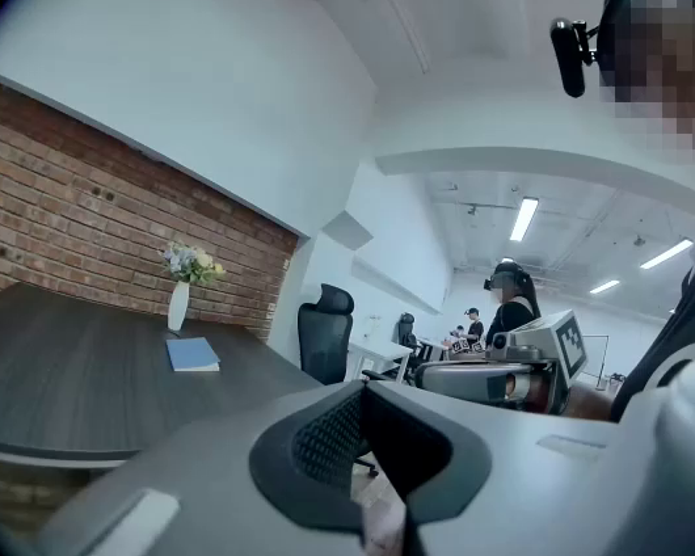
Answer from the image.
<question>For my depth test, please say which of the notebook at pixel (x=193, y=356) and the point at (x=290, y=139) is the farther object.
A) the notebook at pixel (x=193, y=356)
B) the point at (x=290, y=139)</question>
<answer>B</answer>
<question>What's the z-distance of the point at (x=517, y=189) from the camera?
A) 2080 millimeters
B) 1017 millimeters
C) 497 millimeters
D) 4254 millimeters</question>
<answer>A</answer>
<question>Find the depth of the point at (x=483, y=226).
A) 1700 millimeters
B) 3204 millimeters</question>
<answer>B</answer>
